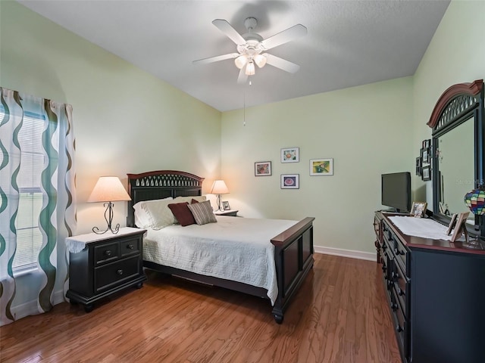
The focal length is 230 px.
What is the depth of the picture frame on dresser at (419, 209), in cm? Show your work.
Edge pixels: (410, 210), (426, 210)
Physical size ≈ 16.4 cm
Size in the image = 426 - 410 = 16 px
Distance = focal length × physical size / size in the image = 230 × 16.4 / 16 = 235.7 cm
